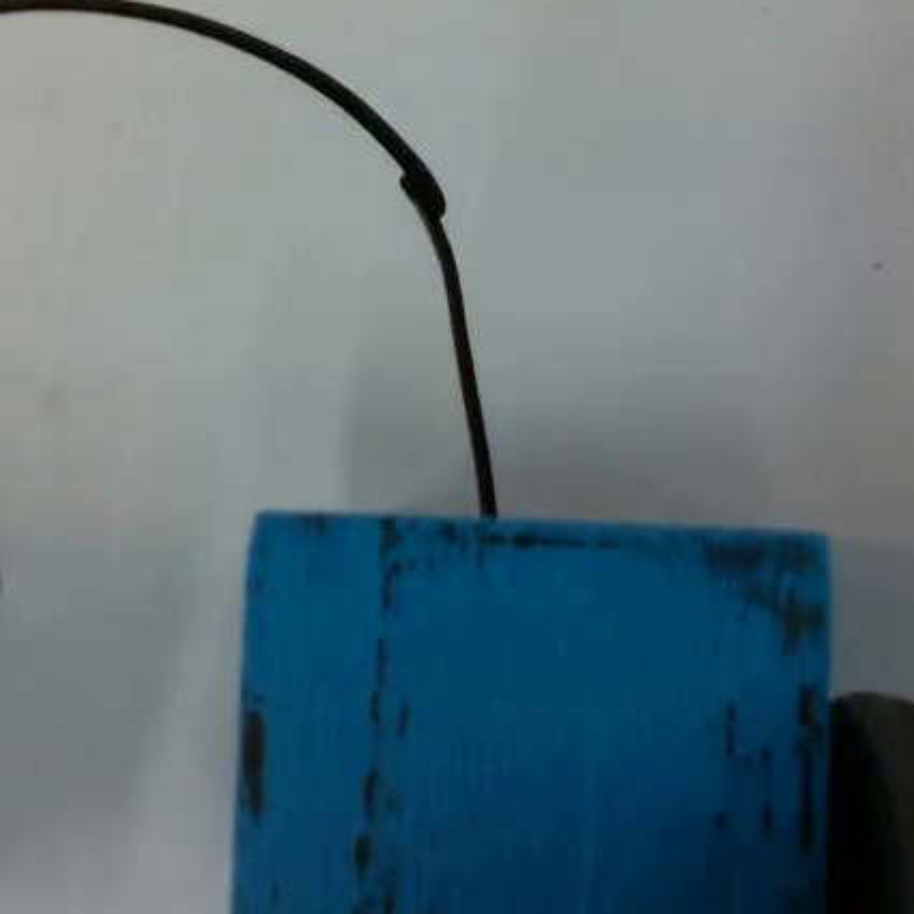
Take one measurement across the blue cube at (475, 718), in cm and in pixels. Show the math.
Real size ≈ 4.4 cm
Opposite edges: (241, 712), (830, 729)
Apparent size = √((830 - 241)² + (729 - 712)²) = 589 px
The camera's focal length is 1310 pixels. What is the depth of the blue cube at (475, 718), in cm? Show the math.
Distance from the camera = focal length × real size / apparent size = 1310 × 4.4 / 589 = 9.8 cm
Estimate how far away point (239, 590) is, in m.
0.170
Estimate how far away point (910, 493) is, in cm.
15.4
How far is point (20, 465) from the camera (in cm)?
17.9
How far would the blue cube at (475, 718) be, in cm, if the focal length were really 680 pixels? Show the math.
Distance from the camera = focal length × real size / apparent size = 680 × 4.4 / 589 = 5.1 cm
